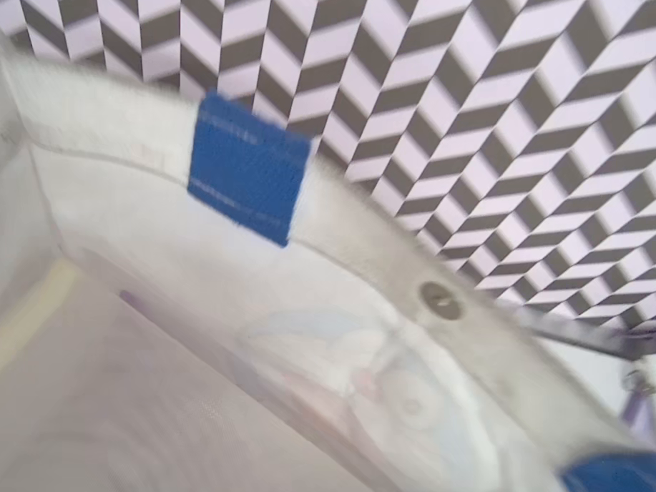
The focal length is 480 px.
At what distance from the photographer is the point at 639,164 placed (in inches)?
13.42

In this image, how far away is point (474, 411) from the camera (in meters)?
0.163

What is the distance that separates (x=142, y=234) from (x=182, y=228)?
0.85 inches

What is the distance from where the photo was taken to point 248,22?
0.272 metres

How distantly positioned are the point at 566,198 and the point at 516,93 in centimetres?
9.6

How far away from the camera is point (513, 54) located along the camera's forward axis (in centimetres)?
28.6

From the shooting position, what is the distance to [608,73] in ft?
0.962

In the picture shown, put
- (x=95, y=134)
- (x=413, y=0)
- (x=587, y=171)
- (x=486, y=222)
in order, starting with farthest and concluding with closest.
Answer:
(x=486, y=222) > (x=587, y=171) > (x=413, y=0) > (x=95, y=134)

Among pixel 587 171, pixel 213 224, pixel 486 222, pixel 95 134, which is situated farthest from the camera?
pixel 486 222

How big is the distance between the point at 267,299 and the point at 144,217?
5.9 centimetres

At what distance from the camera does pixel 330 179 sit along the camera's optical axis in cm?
15.1

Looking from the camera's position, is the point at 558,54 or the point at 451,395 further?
the point at 558,54

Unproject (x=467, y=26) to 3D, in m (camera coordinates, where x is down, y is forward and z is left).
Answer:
(-0.105, 0.274, -0.068)

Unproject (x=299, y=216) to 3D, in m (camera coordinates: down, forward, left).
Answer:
(-0.009, 0.162, 0.010)

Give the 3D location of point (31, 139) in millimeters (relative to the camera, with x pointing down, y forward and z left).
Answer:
(-36, 155, 105)

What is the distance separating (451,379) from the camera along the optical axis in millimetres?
165

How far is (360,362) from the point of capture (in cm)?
19.0

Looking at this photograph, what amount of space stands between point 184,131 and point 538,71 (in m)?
0.216

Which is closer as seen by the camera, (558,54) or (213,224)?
(213,224)

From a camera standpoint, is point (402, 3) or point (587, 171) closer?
point (402, 3)

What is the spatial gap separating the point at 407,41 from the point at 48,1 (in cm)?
20.9

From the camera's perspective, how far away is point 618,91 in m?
0.302

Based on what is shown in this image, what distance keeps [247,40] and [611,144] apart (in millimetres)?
222
